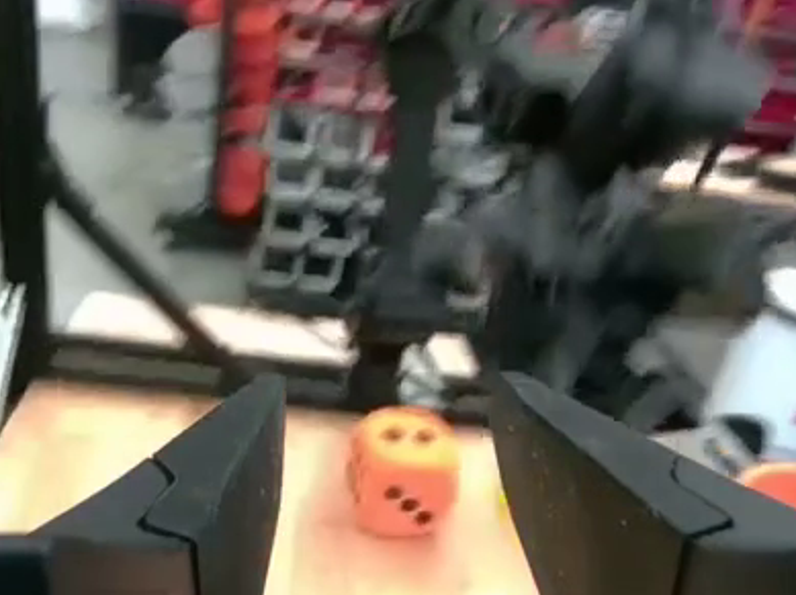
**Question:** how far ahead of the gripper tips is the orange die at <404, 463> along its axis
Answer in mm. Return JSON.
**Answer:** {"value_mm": 356}

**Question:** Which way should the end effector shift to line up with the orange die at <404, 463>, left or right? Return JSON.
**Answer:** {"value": "right"}

